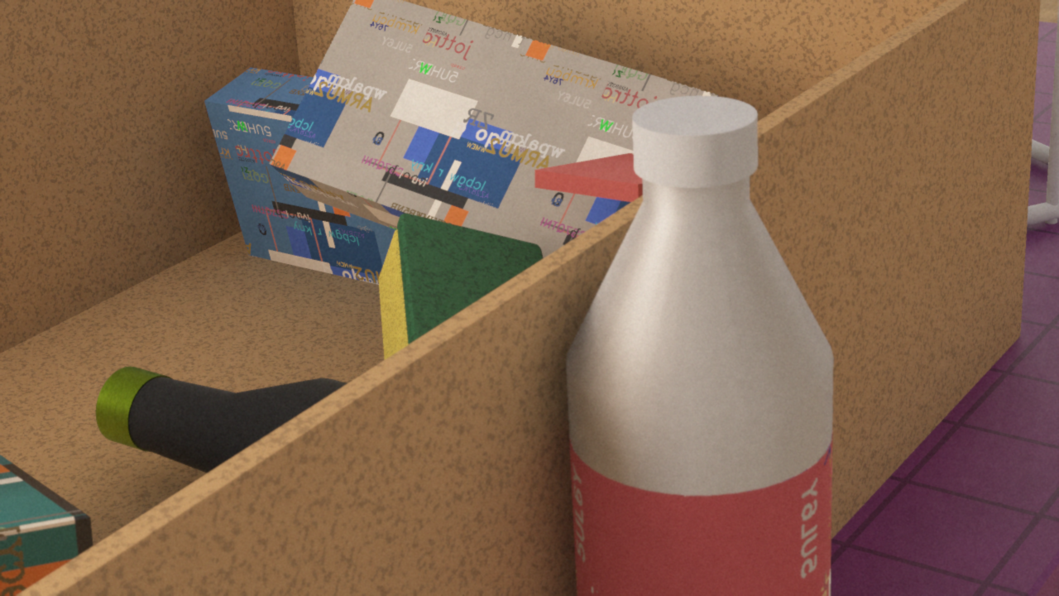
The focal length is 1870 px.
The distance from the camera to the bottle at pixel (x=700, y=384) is 444 mm.
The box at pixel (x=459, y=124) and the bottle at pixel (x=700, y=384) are 345 mm apart.
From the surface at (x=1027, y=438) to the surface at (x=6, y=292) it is 449 mm.
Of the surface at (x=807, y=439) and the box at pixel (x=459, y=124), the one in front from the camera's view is the surface at (x=807, y=439).
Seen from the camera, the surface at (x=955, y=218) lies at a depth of 716 mm.
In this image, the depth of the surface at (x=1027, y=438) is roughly 730 mm.
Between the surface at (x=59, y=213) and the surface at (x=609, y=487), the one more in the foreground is the surface at (x=609, y=487).
